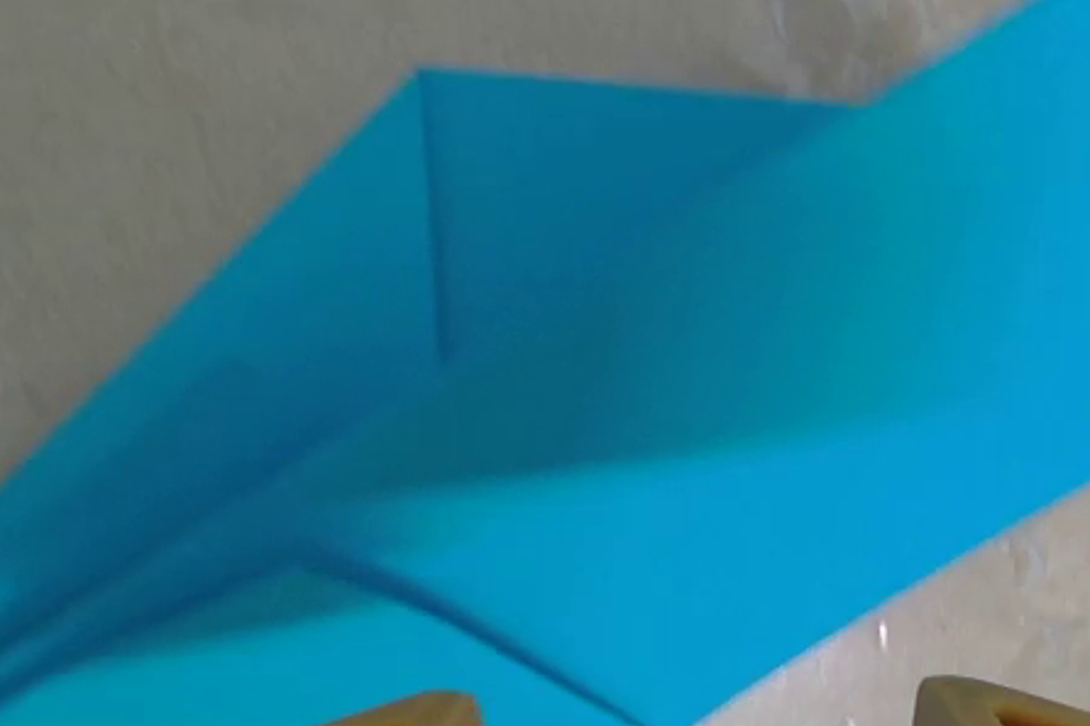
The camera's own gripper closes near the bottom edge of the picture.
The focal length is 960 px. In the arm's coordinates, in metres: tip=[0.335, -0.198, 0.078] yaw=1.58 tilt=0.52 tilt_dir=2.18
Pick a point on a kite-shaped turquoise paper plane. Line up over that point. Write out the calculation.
Kite-shaped turquoise paper plane: pixel (340, 448)
Going straight down, the gripper lands at: (546, 560)
Offset right in the image ≈ -0.028 m
Offset up in the image ≈ 0.018 m
Image right, in the arm's axes = (cos(yaw), sin(yaw)) = (cos(1.58), sin(1.58)) = (-0.009, 1.000)
Image up, in the arm's axes = (-sin(yaw), cos(yaw)) = (-1.000, -0.009)
Move = offset right · image right + offset up · image up = -0.028 · (-0.009, 1.000) + 0.018 · (-1.000, -0.009) = (-0.018, -0.028) m
New position = tip + move = (0.335, -0.198) + (-0.018, -0.028) = (0.317, -0.226) m
Length of the move = √((-0.018)² + (-0.028)²) = 0.033 m
Lined up before the move (within 0.02 m)? 0.033 ≥ 0.02, so no
